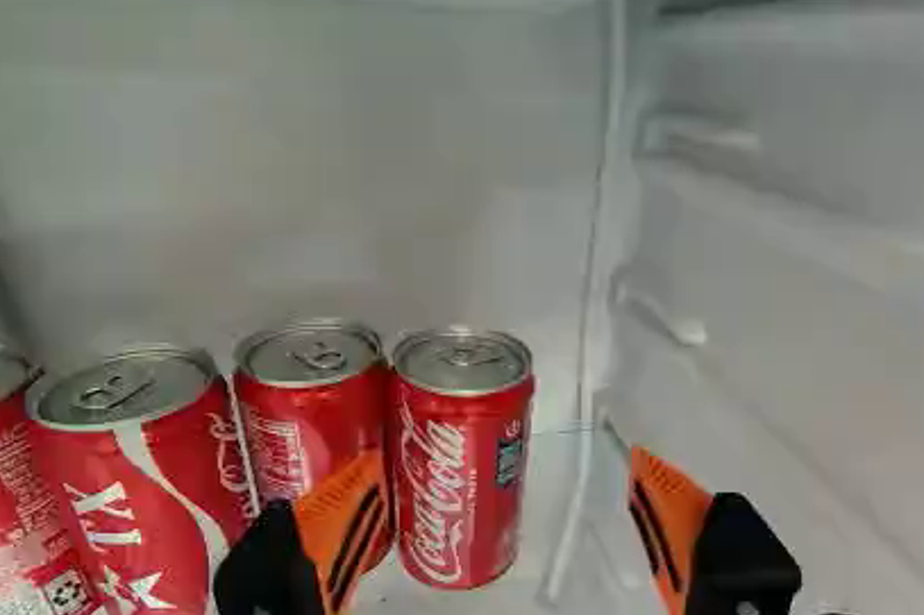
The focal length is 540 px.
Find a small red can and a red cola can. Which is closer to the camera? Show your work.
Small red can: at (312, 375), depth ≈ 19.5 cm
Red cola can: at (135, 427), depth ≈ 16.2 cm
Comparison: 16.2 < 19.5
Closer to the camera: red cola can
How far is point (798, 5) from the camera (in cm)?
17.9
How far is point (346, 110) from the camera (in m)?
0.25
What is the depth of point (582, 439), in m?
0.37
